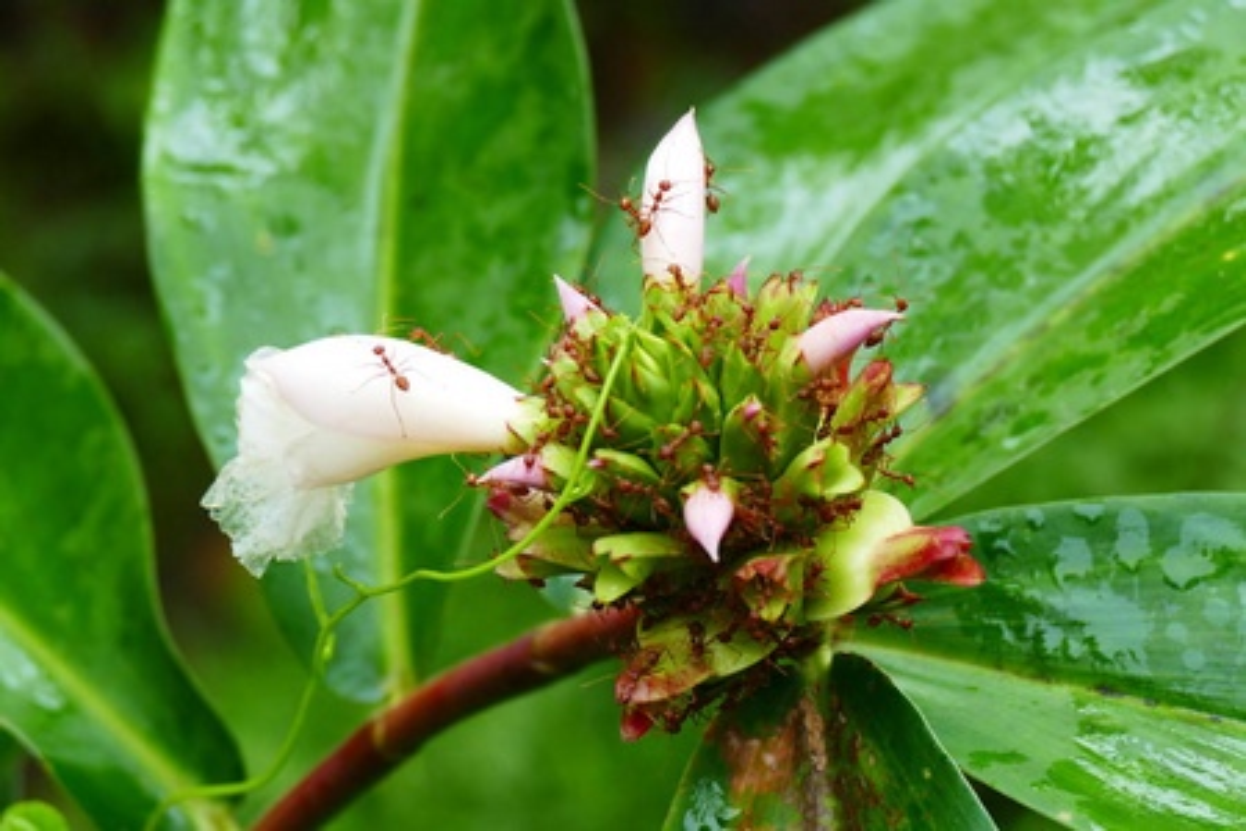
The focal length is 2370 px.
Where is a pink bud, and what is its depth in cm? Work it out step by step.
Location: (843, 336)
Opposite edges: (804, 355), (892, 311)
Apparent size = sqrt((892 - 804)**2 + (355 - 311)**2) = 98 px
True size ~ 1.7 cm
Depth = focal length * true size / apparent size = 2370 * 1.7 / 98 = 41.1 cm
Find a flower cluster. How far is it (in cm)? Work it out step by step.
Location: (660, 469)
Opposite edges: (239, 419), (964, 535)
Apparent size = sqrt((964 - 239)**2 + (535 - 419)**2) = 734 px
True size ~ 12.9 cm
Depth = focal length * true size / apparent size = 2370 * 12.9 / 734 = 41.7 cm
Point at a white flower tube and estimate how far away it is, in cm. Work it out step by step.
Location: (344, 436)
Opposite edges: (206, 505), (477, 369)
Apparent size = sqrt((477 - 206)**2 + (505 - 369)**2) = 303 px
True size ~ 5.3 cm
Depth = focal length * true size / apparent size = 2370 * 5.3 / 303 = 41.5 cm
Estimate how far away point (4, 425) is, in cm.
54.0
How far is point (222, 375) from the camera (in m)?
0.540
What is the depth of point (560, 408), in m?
0.420
